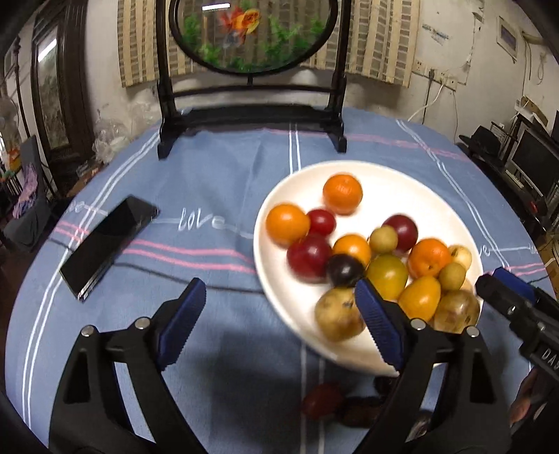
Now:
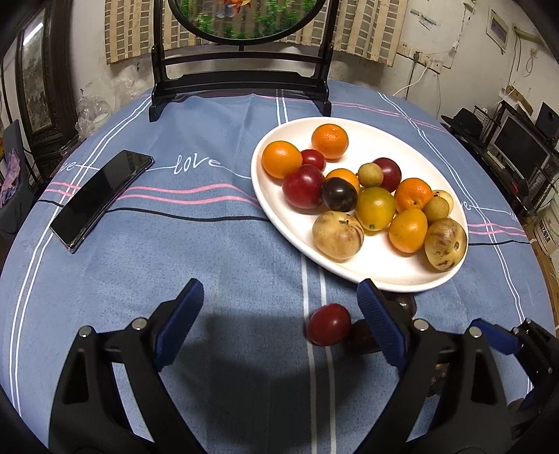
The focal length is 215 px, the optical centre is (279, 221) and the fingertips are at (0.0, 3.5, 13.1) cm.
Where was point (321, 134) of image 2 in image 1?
[333, 187]
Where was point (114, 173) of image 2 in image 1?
[121, 222]
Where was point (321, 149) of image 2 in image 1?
[333, 204]
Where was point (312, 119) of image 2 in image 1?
[324, 166]
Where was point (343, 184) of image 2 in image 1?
[350, 261]
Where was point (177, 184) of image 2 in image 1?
[181, 243]
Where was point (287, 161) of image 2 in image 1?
[293, 228]
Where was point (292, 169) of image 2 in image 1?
[297, 235]
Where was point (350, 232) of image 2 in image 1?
[353, 318]
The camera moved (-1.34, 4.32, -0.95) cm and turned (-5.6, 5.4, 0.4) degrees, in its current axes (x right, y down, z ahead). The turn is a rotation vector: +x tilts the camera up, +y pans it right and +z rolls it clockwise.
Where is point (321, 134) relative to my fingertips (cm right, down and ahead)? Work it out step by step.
In image 1: (333, 187)
Lens distortion: too large to triangulate
Depth ≈ 23.3 cm
Right of the camera ≈ 4.9 cm
Down from the camera ≈ -10.1 cm
From the fingertips = (right, down, depth) - fingertips = (4.9, -10.1, 23.3) - (0.0, 3.5, 13.1) = (4.9, -13.6, 10.2) cm
Between the fingers? no
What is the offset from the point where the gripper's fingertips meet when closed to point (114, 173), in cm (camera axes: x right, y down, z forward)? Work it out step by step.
In image 1: (121, 222)
Lens distortion: too large to triangulate
Depth ≈ 20.6 cm
Right of the camera ≈ -20.6 cm
Down from the camera ≈ -6.0 cm
From the fingertips = (right, down, depth) - fingertips = (-20.6, -6.0, 20.6) - (0.0, 3.5, 13.1) = (-20.6, -9.5, 7.5) cm
Between the fingers? no
